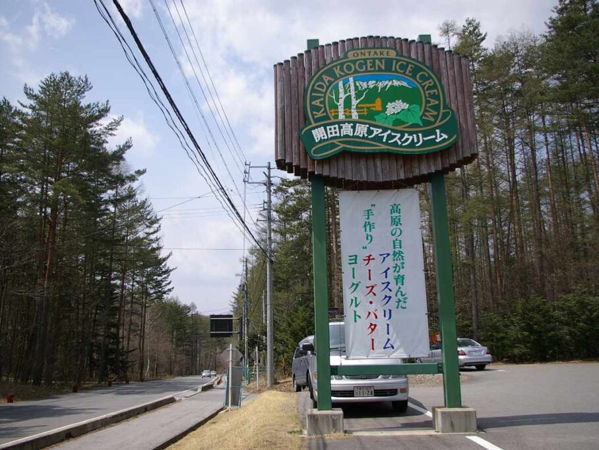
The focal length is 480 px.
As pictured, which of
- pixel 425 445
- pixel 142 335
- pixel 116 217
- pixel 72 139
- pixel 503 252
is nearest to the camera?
pixel 425 445

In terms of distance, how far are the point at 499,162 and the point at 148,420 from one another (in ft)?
88.0

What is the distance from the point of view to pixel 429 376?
17935 mm

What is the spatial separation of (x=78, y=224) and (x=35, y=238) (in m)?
3.43

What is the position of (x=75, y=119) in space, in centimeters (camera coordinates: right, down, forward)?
(-1290, -608, 2737)

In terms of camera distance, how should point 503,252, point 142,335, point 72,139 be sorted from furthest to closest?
point 142,335 → point 503,252 → point 72,139

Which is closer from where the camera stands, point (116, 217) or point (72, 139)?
point (72, 139)

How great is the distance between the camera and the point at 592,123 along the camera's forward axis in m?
27.2

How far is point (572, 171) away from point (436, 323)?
14.3 meters

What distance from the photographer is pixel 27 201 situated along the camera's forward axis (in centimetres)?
2604

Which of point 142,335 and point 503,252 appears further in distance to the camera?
point 142,335

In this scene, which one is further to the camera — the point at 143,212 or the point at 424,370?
the point at 143,212

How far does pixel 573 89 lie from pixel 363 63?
21.0m

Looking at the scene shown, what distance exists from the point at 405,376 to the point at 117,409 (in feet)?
36.1

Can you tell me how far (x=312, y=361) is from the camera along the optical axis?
11225 millimetres

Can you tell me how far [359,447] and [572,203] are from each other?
31318 millimetres

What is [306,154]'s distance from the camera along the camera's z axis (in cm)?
841

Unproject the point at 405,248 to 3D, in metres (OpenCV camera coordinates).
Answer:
(1.82, 0.41, 8.34)

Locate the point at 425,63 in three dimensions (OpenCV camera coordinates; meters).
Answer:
(2.28, -2.91, 8.78)

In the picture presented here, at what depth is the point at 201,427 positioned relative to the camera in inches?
482

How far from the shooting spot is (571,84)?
25297 millimetres

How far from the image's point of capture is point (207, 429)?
1134 cm

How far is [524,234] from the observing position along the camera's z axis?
35.3m
